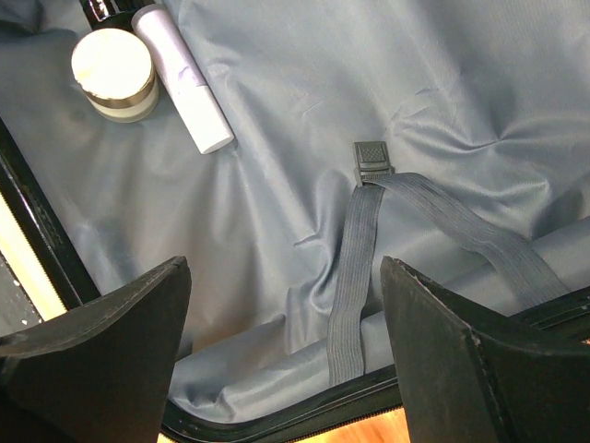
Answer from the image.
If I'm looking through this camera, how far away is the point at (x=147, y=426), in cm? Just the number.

10.4

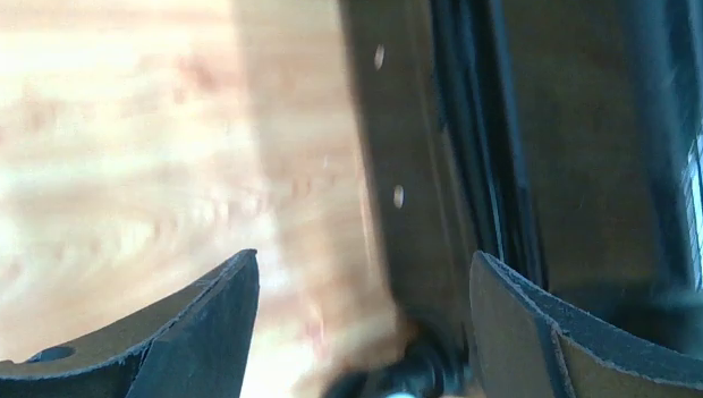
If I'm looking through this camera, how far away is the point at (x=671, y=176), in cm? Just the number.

18.7

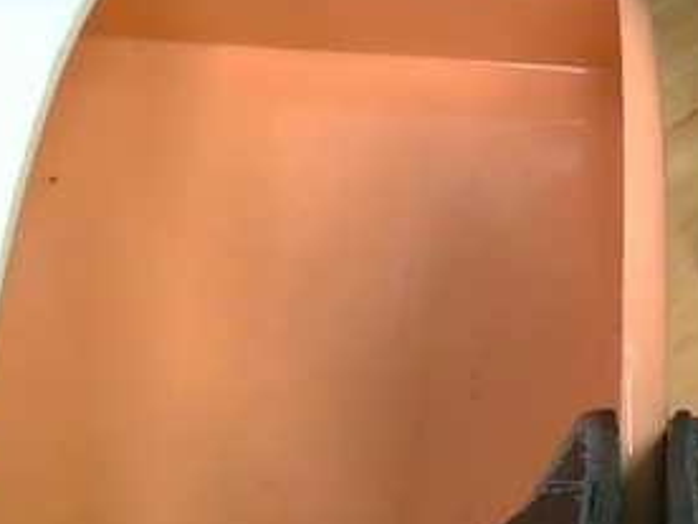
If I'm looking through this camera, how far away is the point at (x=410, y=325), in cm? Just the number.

19.7

